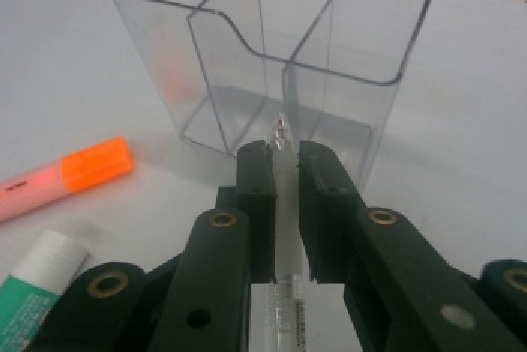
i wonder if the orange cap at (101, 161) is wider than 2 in No.
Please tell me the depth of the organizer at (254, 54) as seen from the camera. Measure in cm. 12.9 cm.
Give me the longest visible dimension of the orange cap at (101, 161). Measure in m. 0.040 m.
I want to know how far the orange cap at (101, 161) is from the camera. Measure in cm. 19.8 cm.
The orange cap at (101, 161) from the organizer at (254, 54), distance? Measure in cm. 12.4 cm.
